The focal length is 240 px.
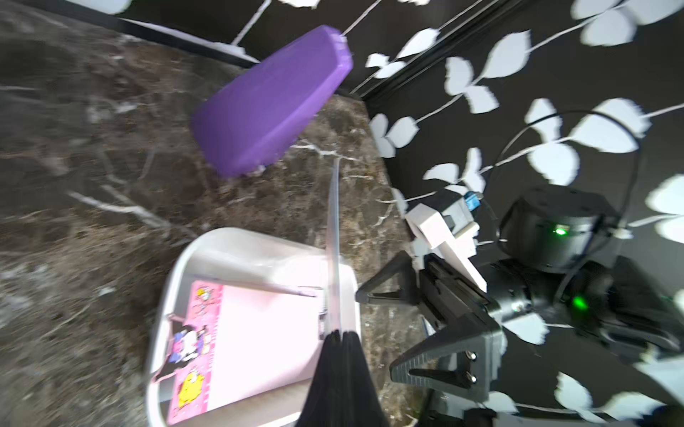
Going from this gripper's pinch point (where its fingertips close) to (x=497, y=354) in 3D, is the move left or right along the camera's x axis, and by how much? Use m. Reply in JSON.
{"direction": "right", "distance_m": 0.117}

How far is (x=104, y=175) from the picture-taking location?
0.23 meters

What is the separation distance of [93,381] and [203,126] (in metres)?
0.24

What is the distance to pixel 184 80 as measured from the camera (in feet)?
1.03

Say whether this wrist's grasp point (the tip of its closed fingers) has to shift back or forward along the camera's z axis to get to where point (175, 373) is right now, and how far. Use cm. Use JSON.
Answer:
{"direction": "forward", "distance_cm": 8.6}

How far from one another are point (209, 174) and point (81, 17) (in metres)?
0.19

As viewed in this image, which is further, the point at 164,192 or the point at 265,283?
the point at 265,283

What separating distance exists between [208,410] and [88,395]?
90mm

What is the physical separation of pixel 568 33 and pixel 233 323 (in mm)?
813

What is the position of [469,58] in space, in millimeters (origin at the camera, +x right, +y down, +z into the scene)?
(349, -364, 622)

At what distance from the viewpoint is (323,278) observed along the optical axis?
0.39m

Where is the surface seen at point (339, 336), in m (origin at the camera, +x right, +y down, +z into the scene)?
(0.001, 0.045, 0.089)

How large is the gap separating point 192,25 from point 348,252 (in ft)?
1.39

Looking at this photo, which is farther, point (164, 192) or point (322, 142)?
point (322, 142)

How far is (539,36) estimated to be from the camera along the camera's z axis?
0.54 metres

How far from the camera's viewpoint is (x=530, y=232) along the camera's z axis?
0.671 ft

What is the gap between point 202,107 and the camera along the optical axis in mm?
287

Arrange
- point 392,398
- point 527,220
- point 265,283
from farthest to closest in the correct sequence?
point 392,398 → point 265,283 → point 527,220

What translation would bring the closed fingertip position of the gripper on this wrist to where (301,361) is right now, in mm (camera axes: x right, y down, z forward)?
(-48, 150, 237)

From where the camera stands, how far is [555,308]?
8.94 inches

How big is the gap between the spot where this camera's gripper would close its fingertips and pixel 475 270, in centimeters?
16.3

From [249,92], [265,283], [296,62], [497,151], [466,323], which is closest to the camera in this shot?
[466,323]

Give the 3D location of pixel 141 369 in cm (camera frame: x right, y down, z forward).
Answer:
(-17.2, 13.5, 21.1)

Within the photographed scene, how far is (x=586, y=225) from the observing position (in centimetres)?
18.5

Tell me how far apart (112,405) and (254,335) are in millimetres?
118

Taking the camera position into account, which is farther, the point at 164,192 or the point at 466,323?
the point at 164,192

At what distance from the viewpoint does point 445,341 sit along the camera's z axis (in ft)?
0.58
